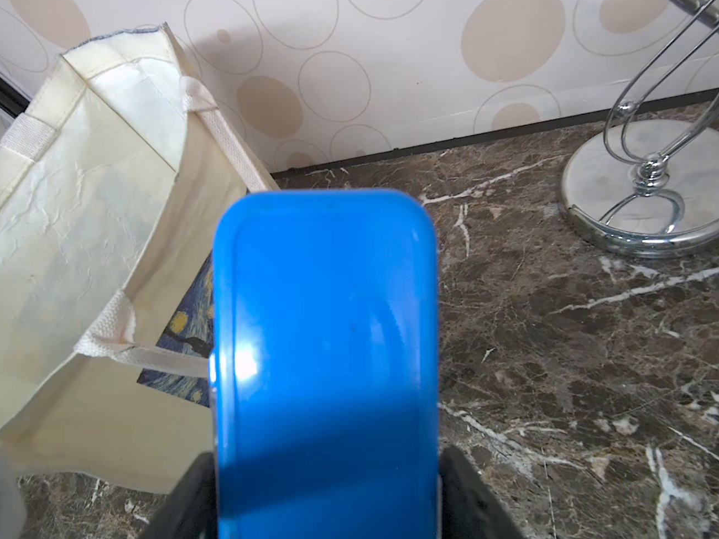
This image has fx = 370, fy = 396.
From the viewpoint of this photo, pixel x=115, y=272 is 16.5 in away.
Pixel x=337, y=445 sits 3.0 in from the camera.
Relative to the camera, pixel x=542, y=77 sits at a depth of 18.1 in.
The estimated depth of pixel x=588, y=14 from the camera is 15.7 in.
